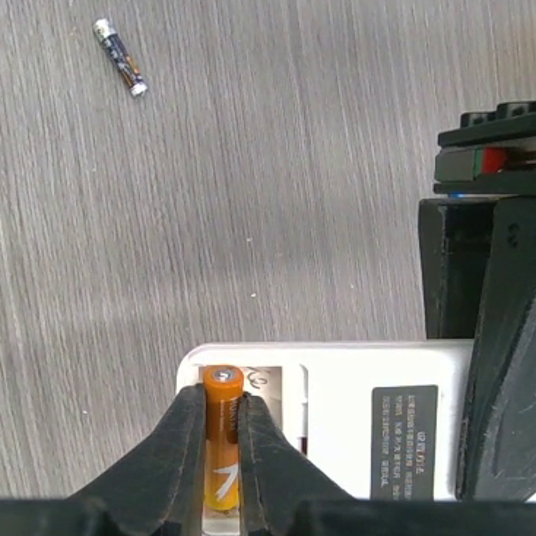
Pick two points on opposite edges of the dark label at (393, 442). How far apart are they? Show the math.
True span ≈ 1.7 cm
Edges: (371, 442), (434, 443)
Apparent span = sqrt((434 - 371)^2 + (443 - 442)^2) = 63 px
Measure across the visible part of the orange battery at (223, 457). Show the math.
True span ≈ 3.4 cm
Edges: (223, 367), (223, 511)
Apparent span = 511 - 367 = 144 px
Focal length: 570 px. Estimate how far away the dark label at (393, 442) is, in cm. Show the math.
Depth = focal length * true span / apparent span = 570 * 1.7 / 63 = 15.4 cm
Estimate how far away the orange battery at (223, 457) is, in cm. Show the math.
Depth = focal length * true span / apparent span = 570 * 3.4 / 144 = 13.5 cm
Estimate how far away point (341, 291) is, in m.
0.391
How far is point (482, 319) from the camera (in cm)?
14.1
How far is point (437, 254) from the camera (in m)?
0.167
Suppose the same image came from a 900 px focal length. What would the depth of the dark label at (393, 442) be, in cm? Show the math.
Depth = focal length * true span / apparent span = 900 * 1.7 / 63 = 24.3 cm
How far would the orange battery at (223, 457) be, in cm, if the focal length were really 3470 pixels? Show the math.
Depth = focal length * true span / apparent span = 3470 * 3.4 / 144 = 81.9 cm
